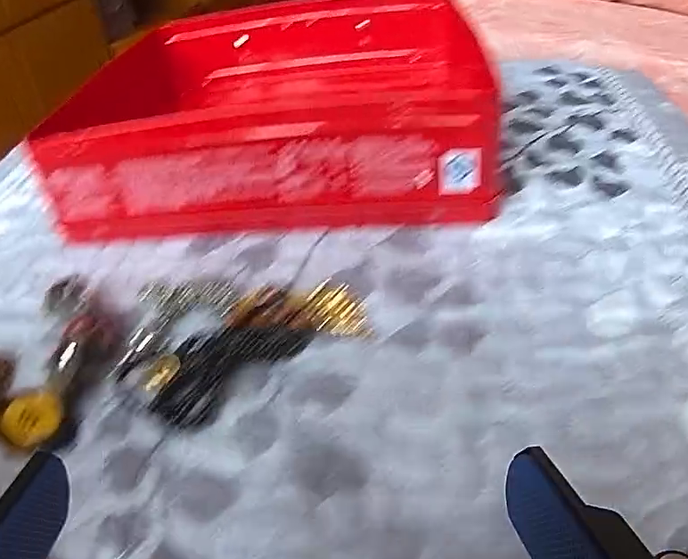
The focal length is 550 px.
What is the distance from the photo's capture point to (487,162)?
9.37 inches

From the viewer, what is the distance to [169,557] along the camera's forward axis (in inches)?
5.82

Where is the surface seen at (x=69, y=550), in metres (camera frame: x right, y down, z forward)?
(-0.089, 0.090, 0.149)

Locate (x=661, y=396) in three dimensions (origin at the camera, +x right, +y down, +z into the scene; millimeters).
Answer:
(117, 41, 172)

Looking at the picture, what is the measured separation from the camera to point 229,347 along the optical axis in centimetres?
20.4

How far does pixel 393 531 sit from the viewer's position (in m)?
0.151

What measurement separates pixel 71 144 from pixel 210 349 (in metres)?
0.131

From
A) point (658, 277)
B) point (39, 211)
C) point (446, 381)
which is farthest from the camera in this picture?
point (39, 211)

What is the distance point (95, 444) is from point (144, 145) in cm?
13.8

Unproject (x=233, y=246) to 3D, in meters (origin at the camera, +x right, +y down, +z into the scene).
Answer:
(-0.054, -0.016, 0.267)

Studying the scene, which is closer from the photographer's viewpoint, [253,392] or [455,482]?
[455,482]

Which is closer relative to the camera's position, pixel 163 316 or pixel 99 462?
pixel 99 462

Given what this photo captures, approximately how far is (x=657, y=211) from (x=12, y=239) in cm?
38.0

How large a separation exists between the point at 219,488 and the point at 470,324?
0.112 metres

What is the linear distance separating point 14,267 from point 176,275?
0.372ft

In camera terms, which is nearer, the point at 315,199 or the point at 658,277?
the point at 658,277

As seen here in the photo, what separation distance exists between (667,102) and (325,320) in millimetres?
329

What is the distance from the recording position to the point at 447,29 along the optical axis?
39.5 centimetres

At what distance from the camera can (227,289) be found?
0.242 metres

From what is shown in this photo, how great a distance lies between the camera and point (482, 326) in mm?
209

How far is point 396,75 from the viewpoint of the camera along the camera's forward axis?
0.422 m

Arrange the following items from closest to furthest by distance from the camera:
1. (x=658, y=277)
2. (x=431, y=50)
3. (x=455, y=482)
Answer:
(x=455, y=482) < (x=658, y=277) < (x=431, y=50)

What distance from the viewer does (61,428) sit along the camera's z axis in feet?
0.613
